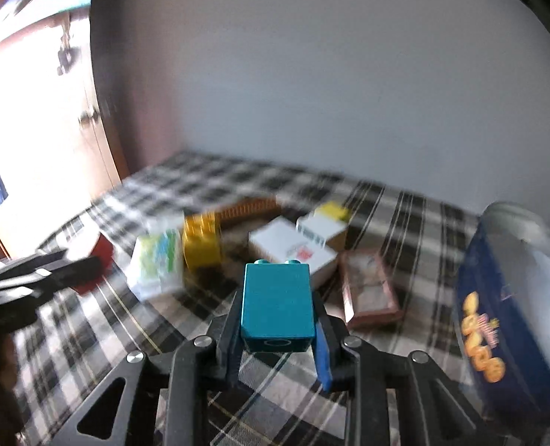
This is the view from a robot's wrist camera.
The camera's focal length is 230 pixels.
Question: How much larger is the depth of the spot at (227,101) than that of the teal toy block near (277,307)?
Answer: Around 33 centimetres.

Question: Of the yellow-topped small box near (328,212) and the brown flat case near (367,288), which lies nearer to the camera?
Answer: The brown flat case.

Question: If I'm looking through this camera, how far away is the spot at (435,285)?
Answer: Around 16 centimetres.

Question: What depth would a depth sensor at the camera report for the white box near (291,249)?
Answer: Around 19 centimetres.

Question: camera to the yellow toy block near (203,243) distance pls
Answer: Around 20 centimetres.

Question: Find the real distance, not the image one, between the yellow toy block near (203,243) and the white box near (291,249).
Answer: Around 8 centimetres.

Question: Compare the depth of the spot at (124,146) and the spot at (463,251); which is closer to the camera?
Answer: The spot at (463,251).

